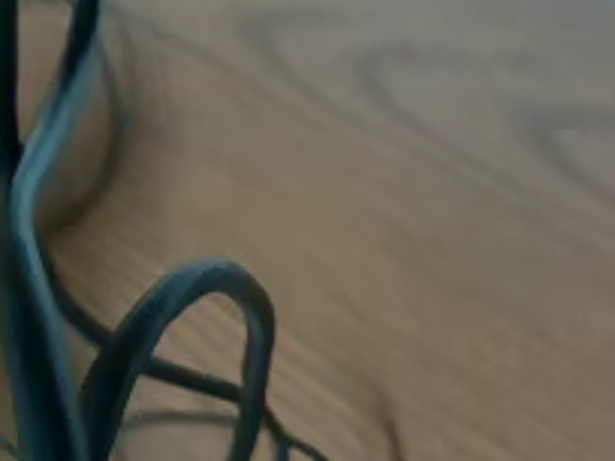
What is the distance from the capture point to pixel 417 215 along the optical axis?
0.580 metres

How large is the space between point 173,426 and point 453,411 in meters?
0.145

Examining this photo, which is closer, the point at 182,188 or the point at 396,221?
the point at 396,221

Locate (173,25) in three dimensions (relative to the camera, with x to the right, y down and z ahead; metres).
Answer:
(-0.095, -0.145, 0.698)

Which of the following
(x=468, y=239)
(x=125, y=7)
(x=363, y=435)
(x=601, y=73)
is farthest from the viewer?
(x=125, y=7)

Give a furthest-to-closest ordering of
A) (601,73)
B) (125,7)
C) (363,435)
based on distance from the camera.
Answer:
(125,7)
(601,73)
(363,435)

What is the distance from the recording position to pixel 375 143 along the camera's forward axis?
24.02 inches

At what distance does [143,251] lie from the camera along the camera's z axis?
23.67 inches

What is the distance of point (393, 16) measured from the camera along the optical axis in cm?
66.0

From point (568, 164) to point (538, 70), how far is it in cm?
6.7

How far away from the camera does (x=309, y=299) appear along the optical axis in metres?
0.562

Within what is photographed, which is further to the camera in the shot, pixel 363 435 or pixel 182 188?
pixel 182 188

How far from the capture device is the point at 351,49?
0.652 meters

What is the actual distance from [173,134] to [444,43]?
173 millimetres

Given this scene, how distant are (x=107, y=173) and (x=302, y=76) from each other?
0.456ft

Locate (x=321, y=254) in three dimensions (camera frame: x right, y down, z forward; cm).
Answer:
(0.5, 1.4, 57.7)

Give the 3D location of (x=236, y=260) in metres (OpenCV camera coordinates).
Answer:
(-0.043, 0.018, 0.586)

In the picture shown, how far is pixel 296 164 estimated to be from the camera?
2.014ft

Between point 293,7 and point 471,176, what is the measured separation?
0.182 metres

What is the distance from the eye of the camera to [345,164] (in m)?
0.607

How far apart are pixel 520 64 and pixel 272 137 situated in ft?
0.476

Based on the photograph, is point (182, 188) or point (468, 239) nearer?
point (468, 239)

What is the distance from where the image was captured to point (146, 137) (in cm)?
64.9
